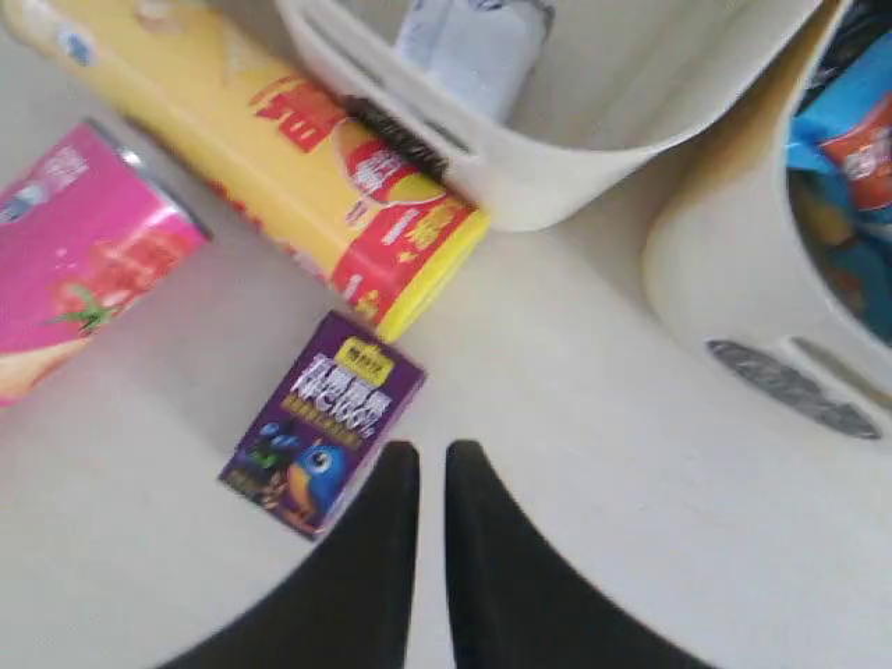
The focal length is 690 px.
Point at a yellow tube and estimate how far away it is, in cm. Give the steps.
Pixel: (252, 155)
Opposite edges: (198, 172), (286, 66)
Size in the image = √((286 − 198)² + (172 − 66)²) = 138 px
Actual size ≈ 5.5 cm
Distance = focal length × actual size / size in the image = 690 × 5.5 / 138 = 27.5 cm
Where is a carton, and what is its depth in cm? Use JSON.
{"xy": [467, 42], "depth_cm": 23.4}
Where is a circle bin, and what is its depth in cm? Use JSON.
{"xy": [739, 266], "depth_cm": 22.0}
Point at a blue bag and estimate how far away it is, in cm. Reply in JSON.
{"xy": [850, 140], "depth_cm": 24.5}
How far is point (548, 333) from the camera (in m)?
0.332
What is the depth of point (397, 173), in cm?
27.1
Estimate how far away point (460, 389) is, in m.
0.326
